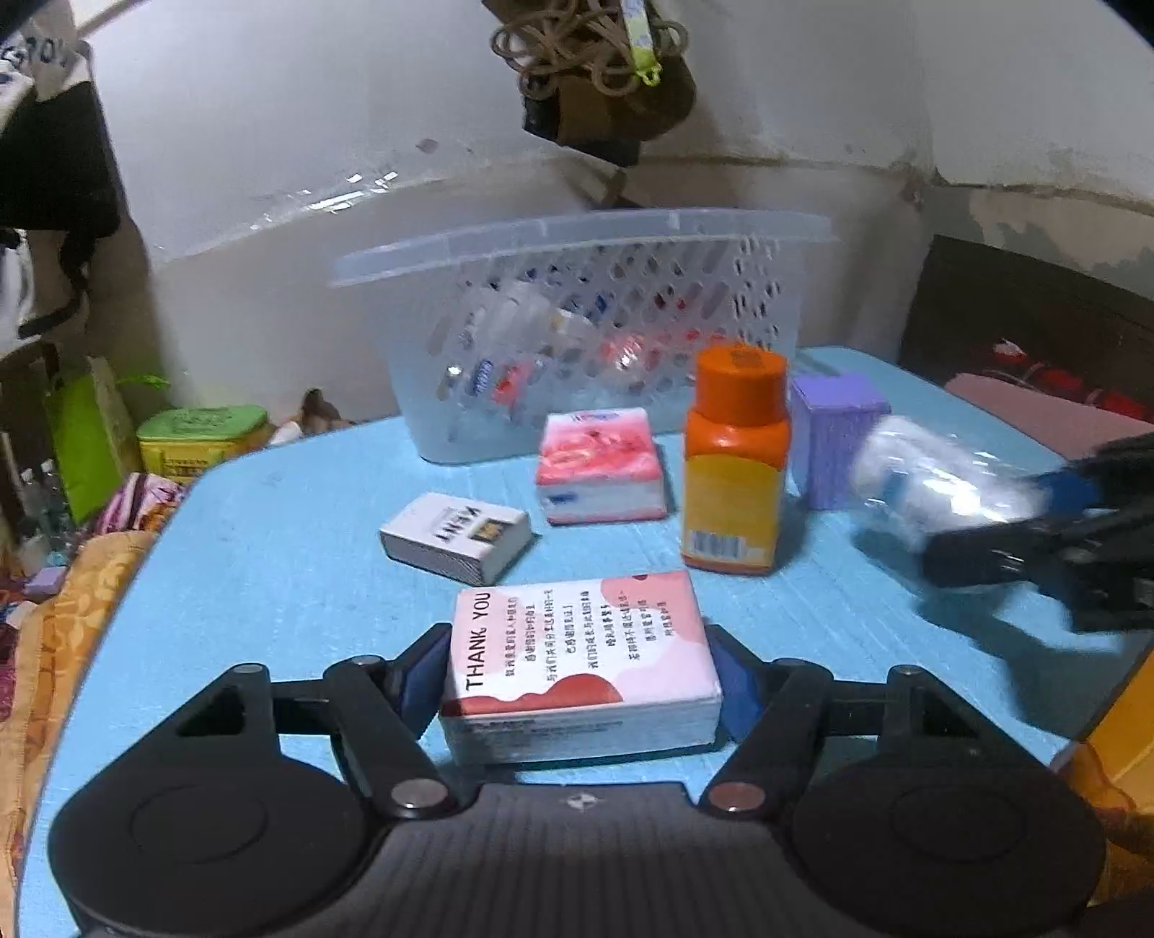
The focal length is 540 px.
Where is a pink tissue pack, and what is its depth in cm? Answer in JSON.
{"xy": [603, 466], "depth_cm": 22.4}
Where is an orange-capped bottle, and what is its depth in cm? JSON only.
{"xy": [733, 462], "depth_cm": 17.1}
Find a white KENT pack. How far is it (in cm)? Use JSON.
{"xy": [455, 538], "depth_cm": 21.1}
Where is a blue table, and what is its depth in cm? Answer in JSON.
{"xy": [289, 578], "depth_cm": 22.2}
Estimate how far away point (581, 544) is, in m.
0.225
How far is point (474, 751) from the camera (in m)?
0.124
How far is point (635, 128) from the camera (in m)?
0.661
